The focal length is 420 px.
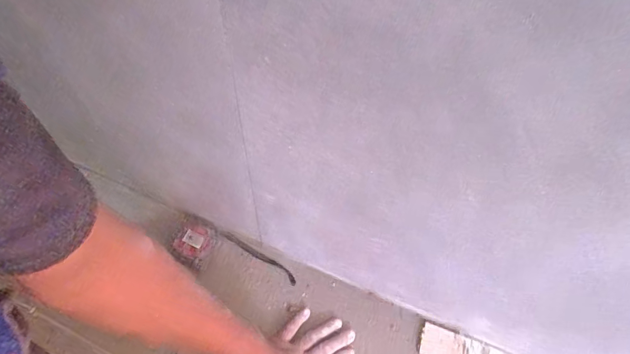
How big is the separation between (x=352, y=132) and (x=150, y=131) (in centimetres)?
30.0

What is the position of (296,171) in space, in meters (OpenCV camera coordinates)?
(-0.020, -0.005, 0.461)

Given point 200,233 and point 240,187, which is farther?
point 200,233

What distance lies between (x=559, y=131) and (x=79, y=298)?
38.2 centimetres

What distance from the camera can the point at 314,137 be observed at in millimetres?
401

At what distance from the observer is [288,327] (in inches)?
23.69

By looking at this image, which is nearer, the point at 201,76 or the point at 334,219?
the point at 201,76

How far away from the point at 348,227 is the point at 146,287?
9.13 inches

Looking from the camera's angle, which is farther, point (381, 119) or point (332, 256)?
point (332, 256)

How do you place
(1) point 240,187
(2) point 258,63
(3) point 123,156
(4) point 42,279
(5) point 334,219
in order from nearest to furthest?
(4) point 42,279, (2) point 258,63, (5) point 334,219, (1) point 240,187, (3) point 123,156

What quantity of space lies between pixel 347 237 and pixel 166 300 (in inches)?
8.93

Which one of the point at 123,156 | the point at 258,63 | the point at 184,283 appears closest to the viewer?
the point at 258,63

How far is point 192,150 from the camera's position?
537mm

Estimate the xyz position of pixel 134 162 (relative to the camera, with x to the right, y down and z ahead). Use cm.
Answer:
(-27.1, -2.2, 63.7)

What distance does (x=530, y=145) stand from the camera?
31.2 centimetres

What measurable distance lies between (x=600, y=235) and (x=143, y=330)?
1.326ft

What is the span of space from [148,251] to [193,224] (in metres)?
0.348

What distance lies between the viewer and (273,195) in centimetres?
53.2

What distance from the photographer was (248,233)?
668 millimetres

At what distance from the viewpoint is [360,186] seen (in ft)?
1.399

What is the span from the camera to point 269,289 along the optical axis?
2.142 feet

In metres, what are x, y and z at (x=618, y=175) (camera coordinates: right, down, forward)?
(0.222, -0.001, 0.311)

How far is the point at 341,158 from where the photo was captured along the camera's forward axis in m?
0.407
